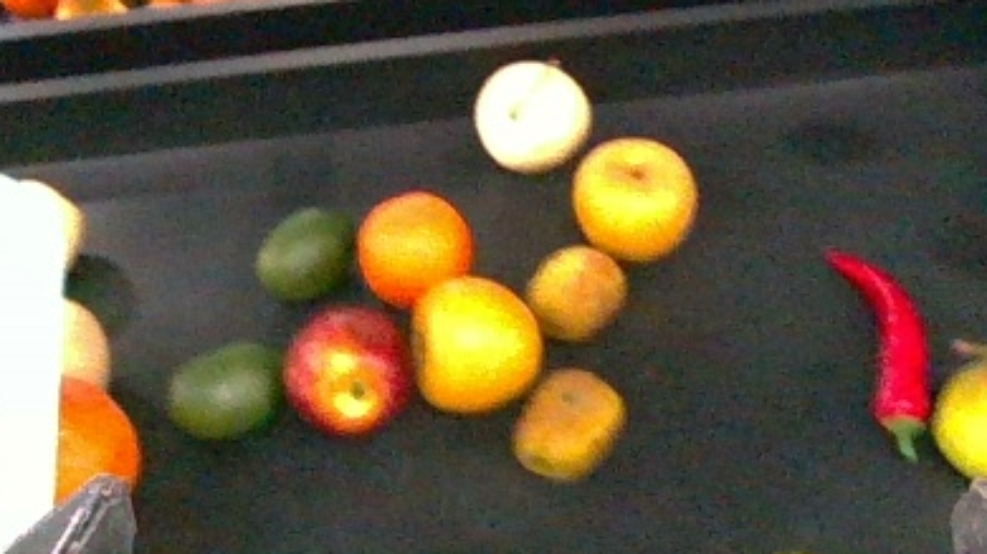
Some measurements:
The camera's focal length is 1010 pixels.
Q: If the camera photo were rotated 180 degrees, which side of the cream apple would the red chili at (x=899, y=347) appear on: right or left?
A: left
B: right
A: A
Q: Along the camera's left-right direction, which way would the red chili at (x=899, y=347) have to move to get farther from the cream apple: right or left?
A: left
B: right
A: B
